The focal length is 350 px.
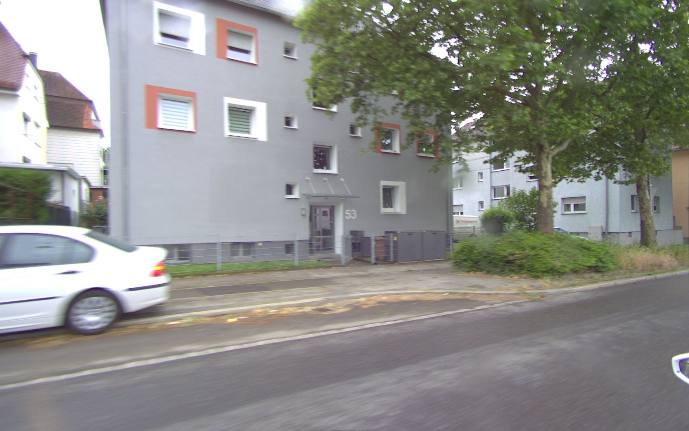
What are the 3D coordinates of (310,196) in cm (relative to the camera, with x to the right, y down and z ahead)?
(-158, -90, 1521)

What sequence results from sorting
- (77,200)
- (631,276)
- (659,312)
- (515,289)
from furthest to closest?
(77,200)
(631,276)
(515,289)
(659,312)

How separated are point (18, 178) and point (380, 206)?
1387cm

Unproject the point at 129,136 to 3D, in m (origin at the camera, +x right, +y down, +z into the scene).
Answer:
(-7.31, -2.63, 11.86)

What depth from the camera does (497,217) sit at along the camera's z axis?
18.8 meters

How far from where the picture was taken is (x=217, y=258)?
13.3 meters

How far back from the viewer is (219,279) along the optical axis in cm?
944

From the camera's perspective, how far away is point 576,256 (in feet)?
28.7

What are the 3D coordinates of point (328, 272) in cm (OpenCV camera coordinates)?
(-59, 160, 1092)

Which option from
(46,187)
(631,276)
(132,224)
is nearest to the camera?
(631,276)

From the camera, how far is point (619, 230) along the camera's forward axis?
23.9 m

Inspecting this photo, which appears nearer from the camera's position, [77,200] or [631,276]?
[631,276]

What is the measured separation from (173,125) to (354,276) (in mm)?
8581

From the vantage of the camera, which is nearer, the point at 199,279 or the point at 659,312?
the point at 659,312

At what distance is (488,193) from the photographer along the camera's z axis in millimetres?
32025

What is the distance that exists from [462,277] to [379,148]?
9665mm

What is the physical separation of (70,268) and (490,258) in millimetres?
8940

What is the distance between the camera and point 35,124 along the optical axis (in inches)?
1095

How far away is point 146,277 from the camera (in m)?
5.21

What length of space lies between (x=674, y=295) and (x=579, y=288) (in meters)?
1.79

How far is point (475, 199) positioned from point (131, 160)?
94.4ft

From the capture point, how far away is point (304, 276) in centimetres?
997

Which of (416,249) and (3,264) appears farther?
(416,249)
